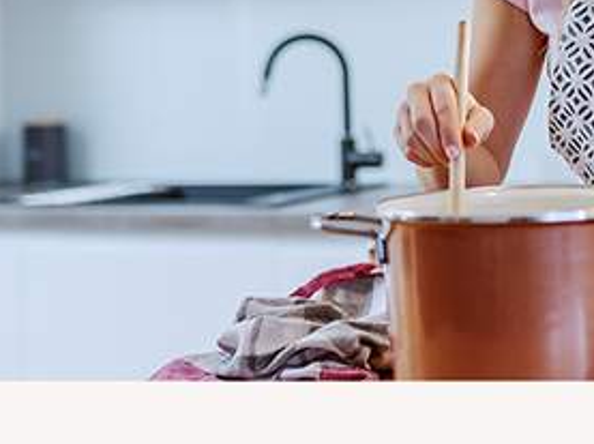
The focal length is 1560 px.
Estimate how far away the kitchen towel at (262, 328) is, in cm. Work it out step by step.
Endpoints: (151, 374), (390, 368)
Actual size ≈ 14.7 cm
Apparent size = √((390 - 151)² + (374 - 368)²) = 239 px
Distance from the camera = focal length × actual size / apparent size = 1560 × 14.7 / 239 = 95.9 cm
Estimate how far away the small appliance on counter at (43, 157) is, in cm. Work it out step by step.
Endpoints: (46, 120), (46, 187)
Actual size ≈ 12.6 cm
Apparent size = 187 - 120 = 67 px
Distance from the camera = focal length × actual size / apparent size = 1560 × 12.6 / 67 = 293.4 cm
